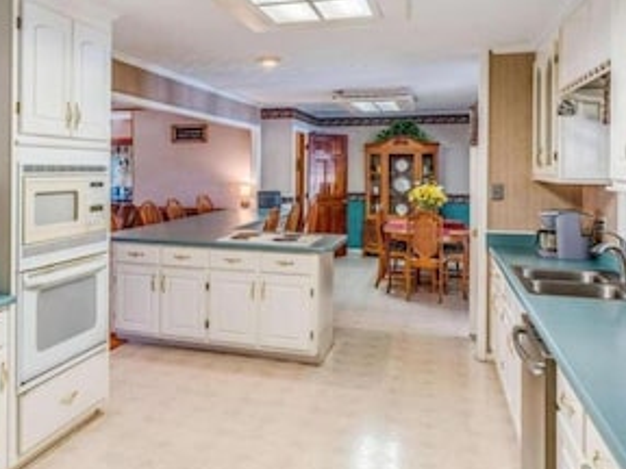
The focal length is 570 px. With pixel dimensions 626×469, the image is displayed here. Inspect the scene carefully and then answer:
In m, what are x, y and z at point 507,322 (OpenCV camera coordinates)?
(1.07, 0.48, 3.49)

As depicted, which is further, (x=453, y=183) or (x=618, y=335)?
(x=453, y=183)

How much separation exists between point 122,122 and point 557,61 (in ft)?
23.1

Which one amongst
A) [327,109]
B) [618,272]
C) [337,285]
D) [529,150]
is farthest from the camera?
[327,109]

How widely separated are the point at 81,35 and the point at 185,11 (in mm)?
604

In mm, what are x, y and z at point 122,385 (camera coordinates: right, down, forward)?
(-1281, 986, 3777)

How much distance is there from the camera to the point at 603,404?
155cm

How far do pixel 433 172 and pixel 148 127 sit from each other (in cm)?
430

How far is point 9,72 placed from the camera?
2.40 metres

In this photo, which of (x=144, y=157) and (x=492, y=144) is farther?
(x=144, y=157)

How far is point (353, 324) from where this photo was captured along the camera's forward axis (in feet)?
17.8

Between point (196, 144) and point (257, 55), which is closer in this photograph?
point (257, 55)

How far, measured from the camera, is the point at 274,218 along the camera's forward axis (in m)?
5.98

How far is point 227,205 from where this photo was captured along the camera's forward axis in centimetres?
816

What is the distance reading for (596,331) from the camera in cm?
217

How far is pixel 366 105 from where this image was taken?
24.4 feet

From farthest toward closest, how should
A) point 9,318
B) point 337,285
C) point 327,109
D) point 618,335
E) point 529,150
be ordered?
1. point 327,109
2. point 337,285
3. point 529,150
4. point 9,318
5. point 618,335

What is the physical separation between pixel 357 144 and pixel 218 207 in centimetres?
273

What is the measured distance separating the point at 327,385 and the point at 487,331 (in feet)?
4.36

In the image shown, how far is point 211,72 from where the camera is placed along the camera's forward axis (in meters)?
5.14

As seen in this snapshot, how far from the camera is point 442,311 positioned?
602cm

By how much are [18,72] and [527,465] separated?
8.85 ft

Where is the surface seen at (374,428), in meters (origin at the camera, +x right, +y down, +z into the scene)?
(0.31, 1.05, 3.33)
